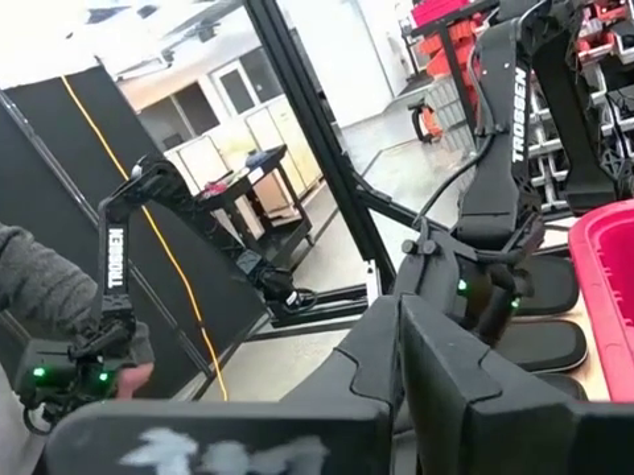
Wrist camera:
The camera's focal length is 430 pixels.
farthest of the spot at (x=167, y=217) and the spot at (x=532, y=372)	spot at (x=167, y=217)
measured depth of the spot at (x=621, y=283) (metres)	0.37
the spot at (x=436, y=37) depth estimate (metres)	2.24
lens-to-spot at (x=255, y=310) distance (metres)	2.76
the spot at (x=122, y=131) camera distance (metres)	2.33
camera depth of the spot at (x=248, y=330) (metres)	2.70
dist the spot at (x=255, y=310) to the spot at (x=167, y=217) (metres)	0.79
